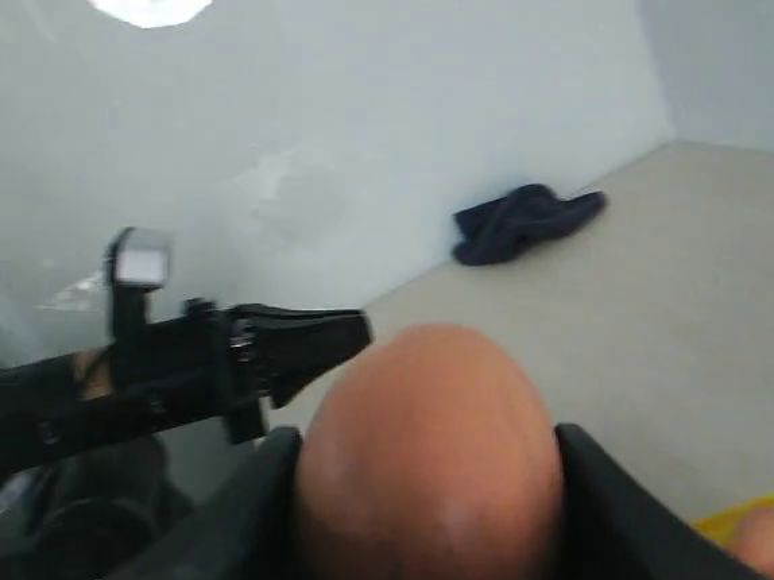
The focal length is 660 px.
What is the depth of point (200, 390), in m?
0.38
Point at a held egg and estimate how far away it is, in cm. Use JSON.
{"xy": [429, 513], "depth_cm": 8.5}
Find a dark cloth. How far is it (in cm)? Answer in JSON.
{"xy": [526, 223], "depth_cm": 84.2}
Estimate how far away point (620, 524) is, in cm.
8.6
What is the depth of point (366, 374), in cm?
10.0
